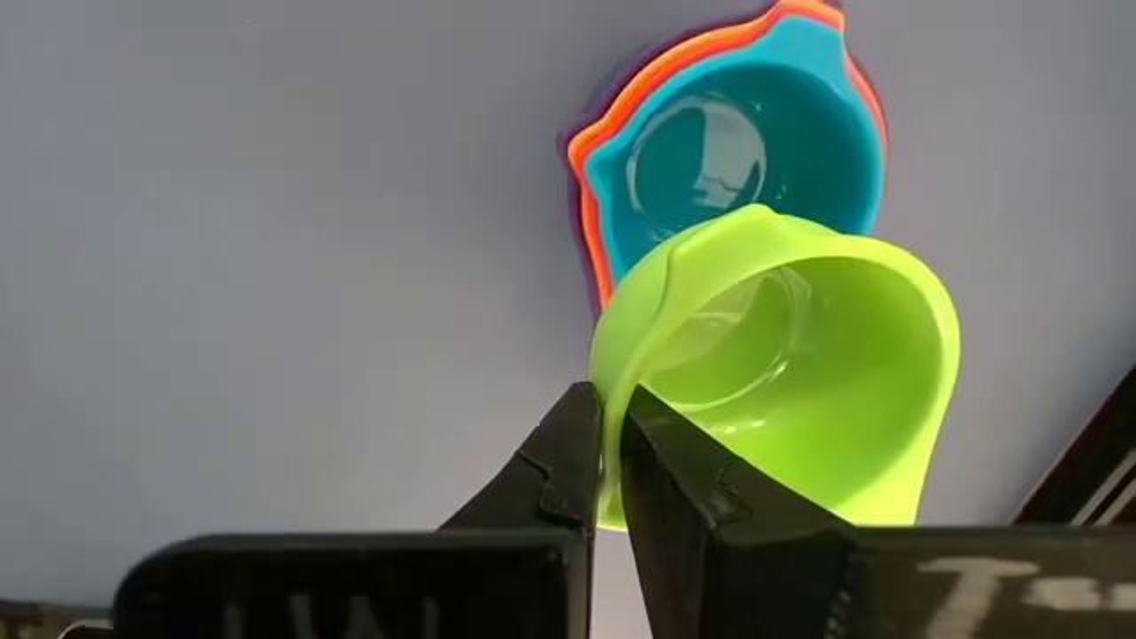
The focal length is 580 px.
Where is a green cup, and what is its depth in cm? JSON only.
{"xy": [778, 322], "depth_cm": 13.5}
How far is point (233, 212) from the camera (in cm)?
21.1
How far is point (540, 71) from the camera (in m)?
0.190
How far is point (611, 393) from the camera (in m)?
0.096
